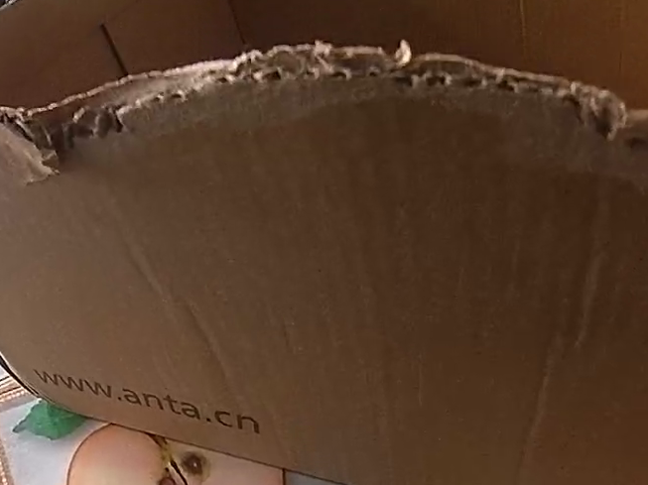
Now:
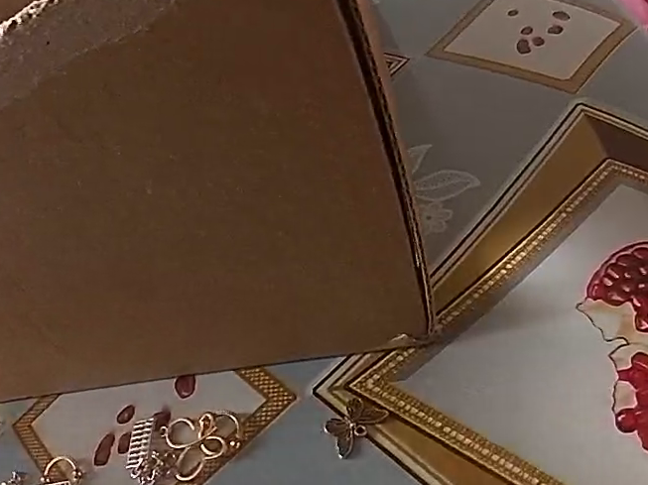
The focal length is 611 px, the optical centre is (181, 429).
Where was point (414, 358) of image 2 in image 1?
out of view
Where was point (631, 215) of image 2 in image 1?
out of view
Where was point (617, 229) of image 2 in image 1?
out of view
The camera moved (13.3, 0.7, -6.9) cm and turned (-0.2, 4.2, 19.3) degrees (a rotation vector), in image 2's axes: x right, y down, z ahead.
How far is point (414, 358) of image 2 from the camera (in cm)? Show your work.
In image 1: out of view, so can't triangulate
Depth ≈ 14.5 cm
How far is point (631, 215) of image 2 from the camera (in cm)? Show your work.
In image 1: out of view, so can't triangulate
Depth ≈ 12.6 cm
